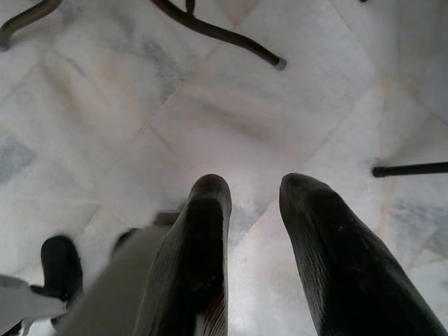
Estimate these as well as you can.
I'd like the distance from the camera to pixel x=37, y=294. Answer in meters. I'd say 0.482 m.
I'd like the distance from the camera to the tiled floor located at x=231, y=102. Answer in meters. I'd say 0.658 m.
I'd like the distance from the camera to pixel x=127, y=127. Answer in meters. I'd say 0.649 m.
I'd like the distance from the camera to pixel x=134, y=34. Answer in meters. I'd say 0.659 m.
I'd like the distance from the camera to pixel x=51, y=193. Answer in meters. I'd say 0.635 m.
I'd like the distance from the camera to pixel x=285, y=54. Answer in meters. I'd say 0.668 m.
